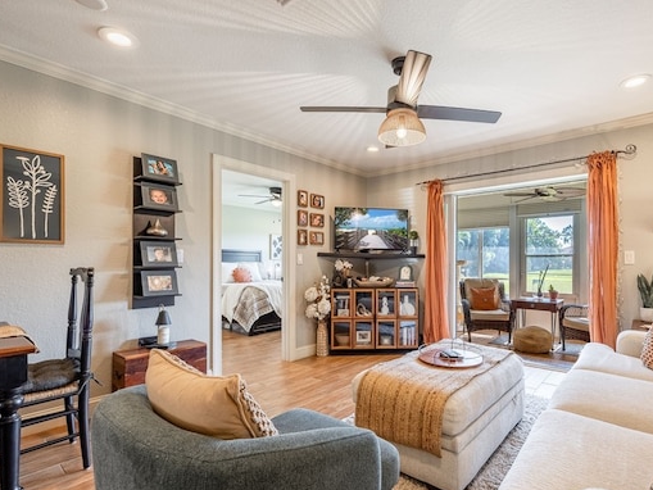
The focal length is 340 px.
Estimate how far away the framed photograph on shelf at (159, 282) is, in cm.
281.2
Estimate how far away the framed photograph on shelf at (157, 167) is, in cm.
281.1
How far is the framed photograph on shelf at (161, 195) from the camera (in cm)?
281.8
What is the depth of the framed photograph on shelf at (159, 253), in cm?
281.8
